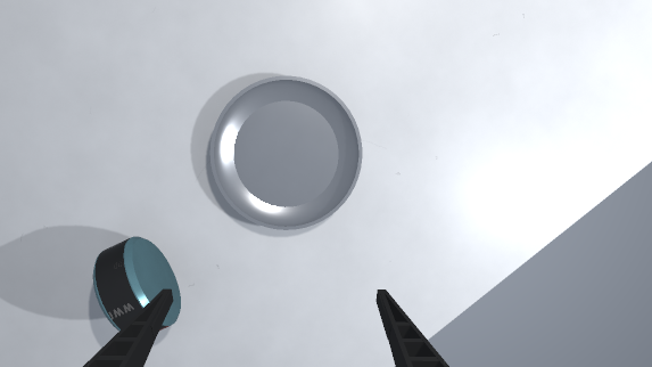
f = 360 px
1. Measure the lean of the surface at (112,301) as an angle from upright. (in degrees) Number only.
81
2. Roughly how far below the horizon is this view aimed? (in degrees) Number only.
79
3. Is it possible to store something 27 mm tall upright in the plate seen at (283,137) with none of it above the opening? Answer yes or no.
no
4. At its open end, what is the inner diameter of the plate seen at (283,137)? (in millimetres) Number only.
138
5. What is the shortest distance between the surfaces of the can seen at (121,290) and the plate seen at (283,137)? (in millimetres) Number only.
80
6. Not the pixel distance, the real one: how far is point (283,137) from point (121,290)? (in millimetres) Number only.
195
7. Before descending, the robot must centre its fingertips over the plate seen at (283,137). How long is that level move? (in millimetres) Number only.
62
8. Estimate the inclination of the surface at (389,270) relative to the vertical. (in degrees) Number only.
90
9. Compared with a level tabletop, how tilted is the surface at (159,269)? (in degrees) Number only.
90
